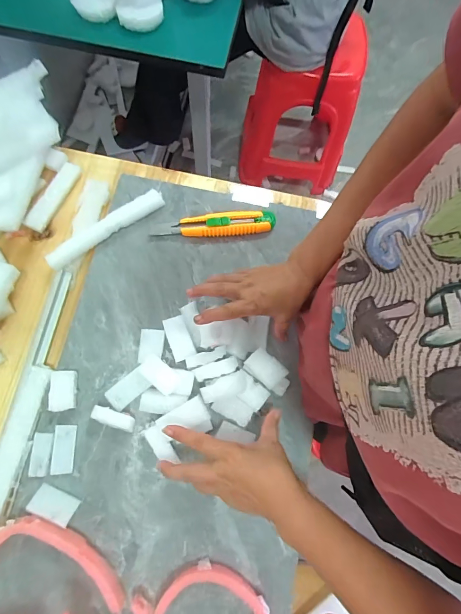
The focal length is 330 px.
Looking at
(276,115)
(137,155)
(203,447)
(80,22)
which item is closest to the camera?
(203,447)

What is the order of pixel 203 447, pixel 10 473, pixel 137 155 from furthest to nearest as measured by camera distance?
1. pixel 137 155
2. pixel 10 473
3. pixel 203 447

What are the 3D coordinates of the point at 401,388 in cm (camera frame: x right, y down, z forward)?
(9.7, 4.6, 18.9)

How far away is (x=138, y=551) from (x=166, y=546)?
0.035 meters

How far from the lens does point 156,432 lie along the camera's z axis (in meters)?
0.408

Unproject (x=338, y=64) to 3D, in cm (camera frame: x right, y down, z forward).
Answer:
(35.8, -80.2, 110.6)

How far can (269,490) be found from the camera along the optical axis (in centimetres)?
32.1

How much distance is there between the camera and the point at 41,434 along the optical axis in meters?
0.423

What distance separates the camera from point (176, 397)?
42.4cm

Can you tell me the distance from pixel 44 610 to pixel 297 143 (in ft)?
5.381

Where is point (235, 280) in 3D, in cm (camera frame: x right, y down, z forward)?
(0.7, -3.4, 42.3)

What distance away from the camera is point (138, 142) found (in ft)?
4.261

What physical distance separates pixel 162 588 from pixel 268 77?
124.1 cm

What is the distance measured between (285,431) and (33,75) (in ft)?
2.036

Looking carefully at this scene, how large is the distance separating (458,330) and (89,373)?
422 mm

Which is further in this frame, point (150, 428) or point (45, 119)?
point (45, 119)

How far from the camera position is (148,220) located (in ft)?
1.682

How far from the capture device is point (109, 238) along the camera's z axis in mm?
498

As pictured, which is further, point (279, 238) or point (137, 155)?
point (137, 155)

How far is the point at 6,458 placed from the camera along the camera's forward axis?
0.406m

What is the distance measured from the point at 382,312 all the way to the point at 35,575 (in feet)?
1.558

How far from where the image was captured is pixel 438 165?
19.0cm

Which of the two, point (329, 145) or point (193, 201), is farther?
point (329, 145)
